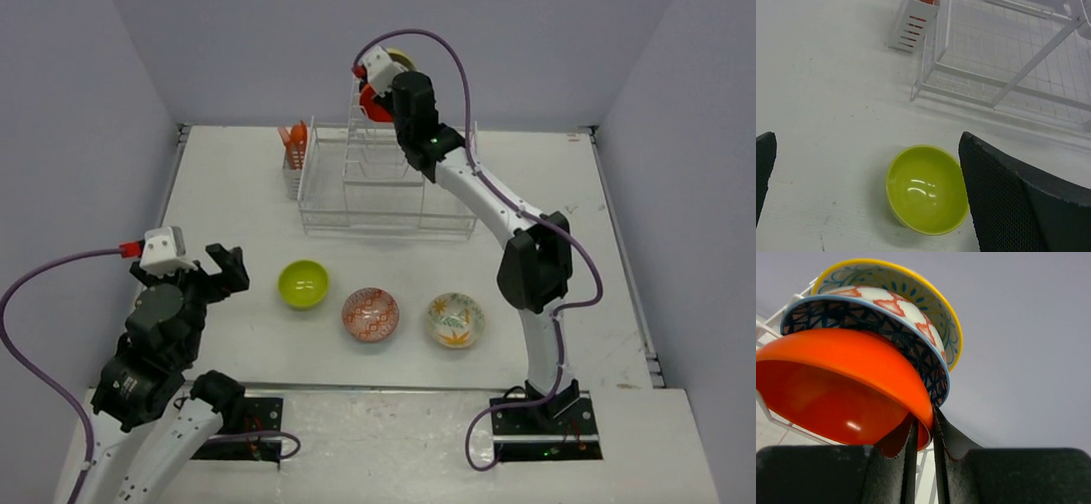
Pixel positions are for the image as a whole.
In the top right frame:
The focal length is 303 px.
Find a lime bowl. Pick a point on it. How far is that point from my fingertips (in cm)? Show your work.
Where the fingertips would meet: pixel (864, 154), depth ≈ 14.8 cm
Lime bowl: pixel (928, 188), depth ≈ 40.9 cm
Forward = object depth - fingertip depth = 40.9 - 14.8 = 26.1 cm
Right of the fingertips ≈ 7.2 cm
Down from the fingertips ≈ 9.0 cm
Straight-line distance = √(forward² + right² + down²) = √(26.1² + 7.2² + 9.0²) = 28.5 cm
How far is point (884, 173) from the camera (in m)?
0.427
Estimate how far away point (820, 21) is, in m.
0.543
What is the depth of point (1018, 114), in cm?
52.9
